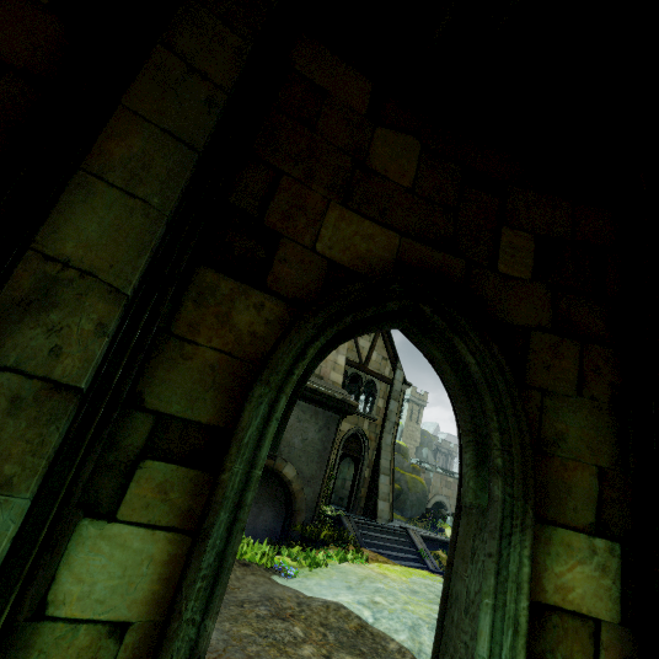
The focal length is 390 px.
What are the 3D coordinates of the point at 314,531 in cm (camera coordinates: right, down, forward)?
(-45, 624, 1225)

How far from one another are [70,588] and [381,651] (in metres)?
7.17

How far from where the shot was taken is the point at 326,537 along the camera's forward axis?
12.6 metres

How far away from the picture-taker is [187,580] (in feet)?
5.79

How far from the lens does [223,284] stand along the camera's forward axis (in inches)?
84.9

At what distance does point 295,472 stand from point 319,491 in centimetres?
119

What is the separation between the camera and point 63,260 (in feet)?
4.72

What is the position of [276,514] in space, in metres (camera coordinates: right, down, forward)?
(-1.72, 6.03, 12.97)

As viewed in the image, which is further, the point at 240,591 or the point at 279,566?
the point at 279,566

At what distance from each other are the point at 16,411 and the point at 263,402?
1.05 m

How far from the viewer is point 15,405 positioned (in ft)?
4.30

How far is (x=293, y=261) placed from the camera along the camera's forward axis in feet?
7.78

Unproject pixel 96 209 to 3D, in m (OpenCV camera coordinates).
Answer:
(-0.88, -0.46, 1.52)

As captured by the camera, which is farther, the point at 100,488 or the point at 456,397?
the point at 456,397

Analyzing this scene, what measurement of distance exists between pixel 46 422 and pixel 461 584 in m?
2.48

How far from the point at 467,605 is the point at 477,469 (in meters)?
0.78

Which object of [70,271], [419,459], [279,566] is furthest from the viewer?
[419,459]

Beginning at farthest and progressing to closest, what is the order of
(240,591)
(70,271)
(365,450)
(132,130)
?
(365,450) → (240,591) → (132,130) → (70,271)

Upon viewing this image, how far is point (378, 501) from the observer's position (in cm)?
1771

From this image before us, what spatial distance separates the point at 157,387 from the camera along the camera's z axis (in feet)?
6.29

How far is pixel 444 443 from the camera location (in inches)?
2633

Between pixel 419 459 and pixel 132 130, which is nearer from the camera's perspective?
pixel 132 130

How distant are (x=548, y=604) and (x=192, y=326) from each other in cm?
243
